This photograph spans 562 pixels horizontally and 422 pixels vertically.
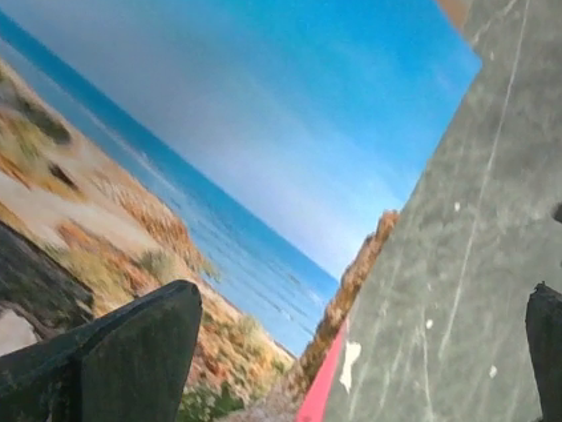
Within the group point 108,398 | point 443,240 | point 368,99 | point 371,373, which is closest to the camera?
point 108,398

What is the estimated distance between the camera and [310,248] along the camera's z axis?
0.329 metres

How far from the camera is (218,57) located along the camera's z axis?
11.56 inches

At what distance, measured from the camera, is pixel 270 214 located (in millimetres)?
315

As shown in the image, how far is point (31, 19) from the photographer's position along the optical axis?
0.814 feet

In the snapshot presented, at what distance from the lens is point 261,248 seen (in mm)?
312

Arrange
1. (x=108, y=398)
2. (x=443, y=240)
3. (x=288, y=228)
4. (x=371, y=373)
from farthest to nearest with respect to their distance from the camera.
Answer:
(x=443, y=240) > (x=371, y=373) > (x=288, y=228) > (x=108, y=398)

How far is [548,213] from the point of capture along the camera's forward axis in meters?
0.526

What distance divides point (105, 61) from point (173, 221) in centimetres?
7.6

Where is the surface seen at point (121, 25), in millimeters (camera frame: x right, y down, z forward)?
(-68, -81, 268)

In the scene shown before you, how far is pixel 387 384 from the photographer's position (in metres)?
0.410

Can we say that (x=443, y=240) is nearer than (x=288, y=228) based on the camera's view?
No

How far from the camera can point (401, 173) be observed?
1.201 feet

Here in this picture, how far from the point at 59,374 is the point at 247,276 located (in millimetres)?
217

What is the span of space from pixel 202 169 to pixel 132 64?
0.057 m

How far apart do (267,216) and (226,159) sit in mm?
38

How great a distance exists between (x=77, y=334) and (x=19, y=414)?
29 millimetres

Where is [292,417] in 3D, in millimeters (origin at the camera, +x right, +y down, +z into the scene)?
(7, 117, 328)

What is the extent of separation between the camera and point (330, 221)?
13.25 inches

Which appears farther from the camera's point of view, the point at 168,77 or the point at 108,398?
the point at 168,77

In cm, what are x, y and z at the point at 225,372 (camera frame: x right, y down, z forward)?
(-2.8, 8.3, 30.3)

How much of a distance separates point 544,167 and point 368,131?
0.258 meters

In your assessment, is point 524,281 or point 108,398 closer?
point 108,398
